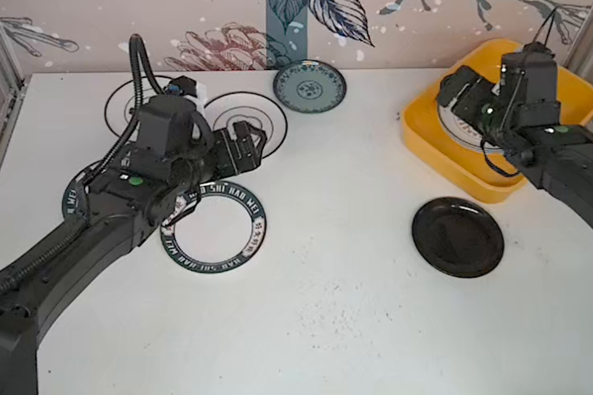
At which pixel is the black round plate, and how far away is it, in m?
(451, 235), 1.182 m
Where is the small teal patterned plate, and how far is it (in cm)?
(304, 86), 120.9 cm
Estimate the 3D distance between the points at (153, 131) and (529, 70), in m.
0.44
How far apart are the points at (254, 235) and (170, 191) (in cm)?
35.0
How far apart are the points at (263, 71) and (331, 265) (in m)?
0.47
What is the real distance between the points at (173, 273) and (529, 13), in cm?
84.4
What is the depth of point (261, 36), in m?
1.20
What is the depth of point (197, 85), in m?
0.80
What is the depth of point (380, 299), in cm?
91.7
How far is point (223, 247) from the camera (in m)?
0.96
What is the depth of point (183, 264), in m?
0.94
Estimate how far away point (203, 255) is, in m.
0.96
